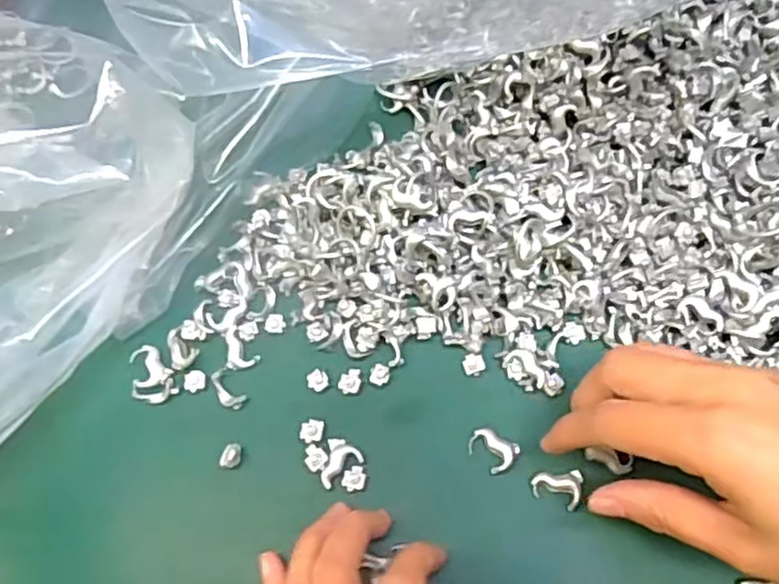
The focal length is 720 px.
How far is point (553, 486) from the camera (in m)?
0.292
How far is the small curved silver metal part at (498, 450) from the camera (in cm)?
30.0
